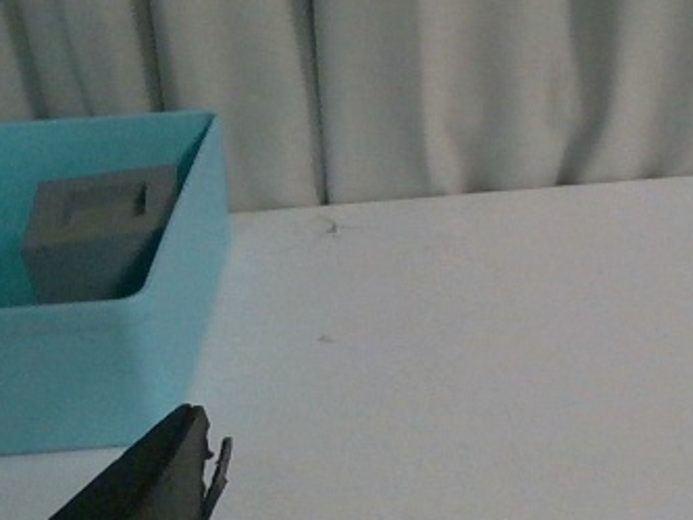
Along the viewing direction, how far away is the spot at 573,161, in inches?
26.8 in.
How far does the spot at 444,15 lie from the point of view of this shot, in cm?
59.2 cm.
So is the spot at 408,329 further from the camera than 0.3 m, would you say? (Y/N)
Y.
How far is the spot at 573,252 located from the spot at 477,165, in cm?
12.3 cm.
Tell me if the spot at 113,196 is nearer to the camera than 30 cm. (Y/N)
N.
